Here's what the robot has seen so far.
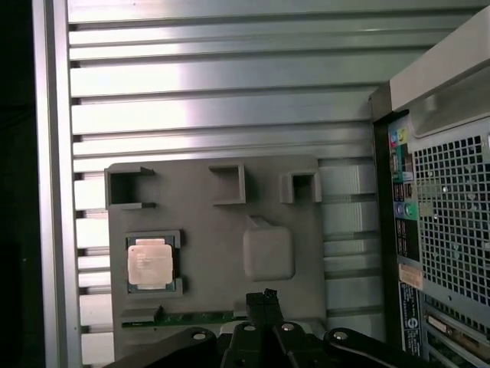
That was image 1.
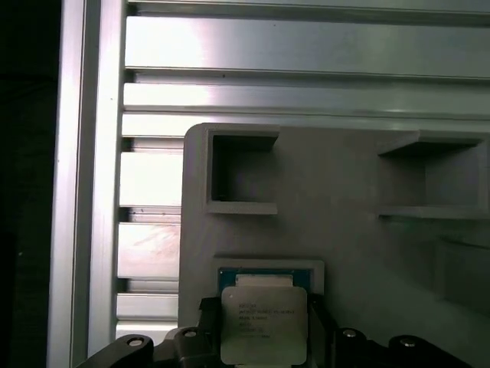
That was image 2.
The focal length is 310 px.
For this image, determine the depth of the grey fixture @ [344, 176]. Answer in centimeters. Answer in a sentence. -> It's about 16.9cm away.
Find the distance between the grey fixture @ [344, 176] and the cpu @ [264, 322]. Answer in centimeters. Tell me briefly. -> Around 8.8cm.
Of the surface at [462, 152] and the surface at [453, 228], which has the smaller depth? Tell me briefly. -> Closer: the surface at [462, 152]
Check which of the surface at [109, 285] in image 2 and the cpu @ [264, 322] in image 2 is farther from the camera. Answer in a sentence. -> The more distant is the surface at [109, 285] in image 2.
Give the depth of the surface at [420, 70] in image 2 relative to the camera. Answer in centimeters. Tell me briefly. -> About 17.9cm.
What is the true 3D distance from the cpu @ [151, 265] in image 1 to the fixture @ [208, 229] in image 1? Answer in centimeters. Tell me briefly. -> Best guess: 6.5cm.
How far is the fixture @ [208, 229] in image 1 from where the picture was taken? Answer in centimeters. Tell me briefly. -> Depth: 31.3cm.
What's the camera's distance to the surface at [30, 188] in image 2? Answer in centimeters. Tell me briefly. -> 97.9cm or so.
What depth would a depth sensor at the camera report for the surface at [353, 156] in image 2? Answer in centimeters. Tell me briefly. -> 17.0cm.
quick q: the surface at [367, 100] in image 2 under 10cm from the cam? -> no
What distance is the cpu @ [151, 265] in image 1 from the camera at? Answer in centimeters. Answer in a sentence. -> The cpu @ [151, 265] in image 1 sits about 29.5cm away.
